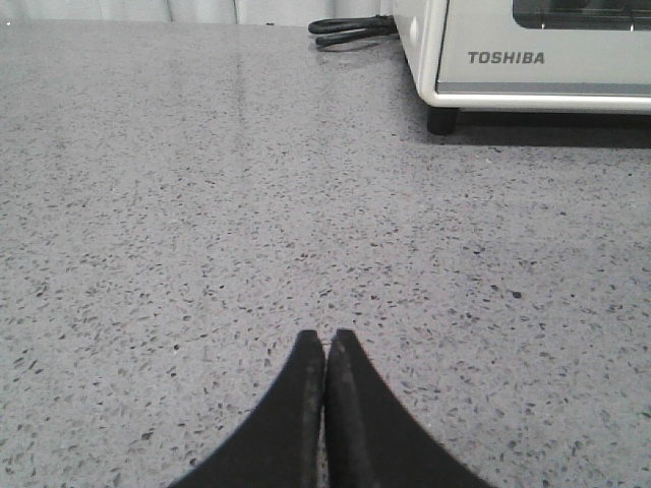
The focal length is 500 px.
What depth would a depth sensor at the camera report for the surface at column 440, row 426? 152 mm
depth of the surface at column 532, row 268 209 mm
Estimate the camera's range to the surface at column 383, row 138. 317 mm
